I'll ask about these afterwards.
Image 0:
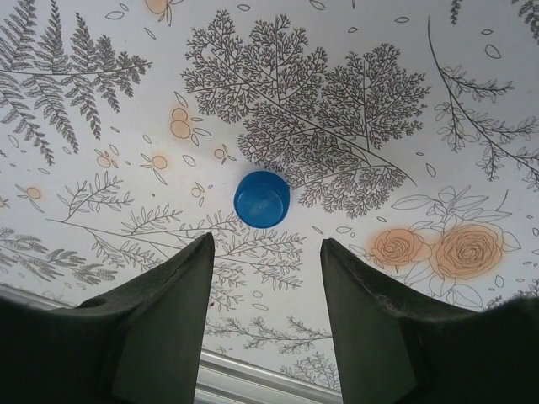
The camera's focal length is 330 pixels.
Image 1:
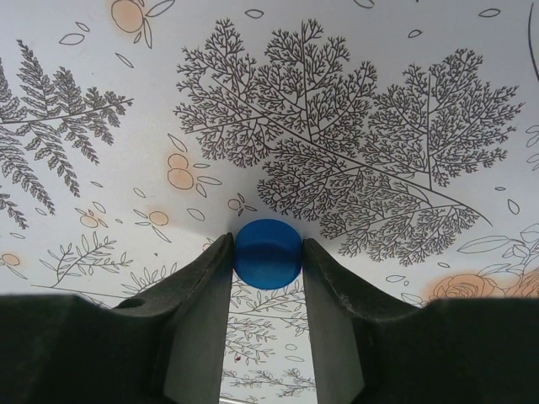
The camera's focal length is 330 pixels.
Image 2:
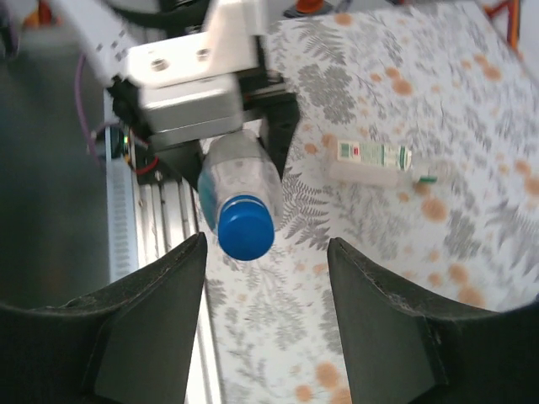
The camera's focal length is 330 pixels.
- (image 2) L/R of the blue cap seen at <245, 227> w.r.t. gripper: left
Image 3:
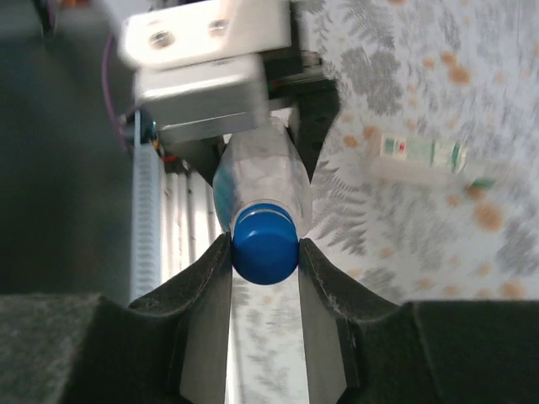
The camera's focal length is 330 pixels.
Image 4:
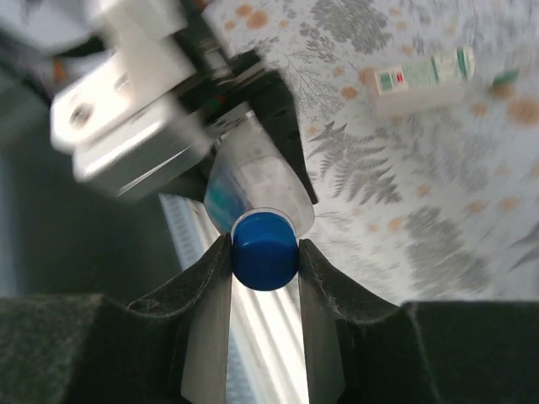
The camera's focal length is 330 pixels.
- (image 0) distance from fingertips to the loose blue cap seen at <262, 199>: 0.03 meters
